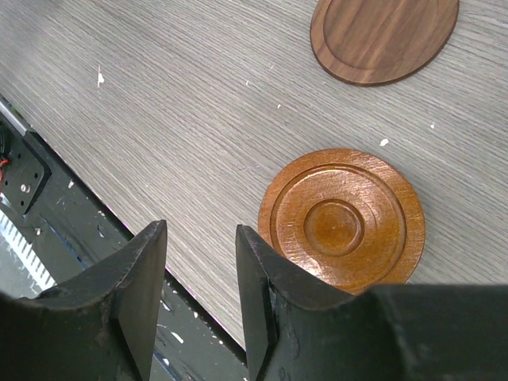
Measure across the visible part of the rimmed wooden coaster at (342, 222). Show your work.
Actual size ≈ 10.6 cm
Edges: (278, 174), (417, 261)
Apparent size = sqrt((417 - 278)^2 + (261 - 174)^2) = 164 px
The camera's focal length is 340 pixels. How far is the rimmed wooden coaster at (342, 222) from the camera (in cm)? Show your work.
Distance = focal length * actual size / apparent size = 340 * 10.6 / 164 = 22.0 cm
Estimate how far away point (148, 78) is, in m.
0.33
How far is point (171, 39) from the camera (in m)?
0.32
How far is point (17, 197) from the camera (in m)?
0.41
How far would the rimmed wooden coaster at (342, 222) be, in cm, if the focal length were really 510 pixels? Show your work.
Distance = focal length * actual size / apparent size = 510 * 10.6 / 164 = 33.0 cm
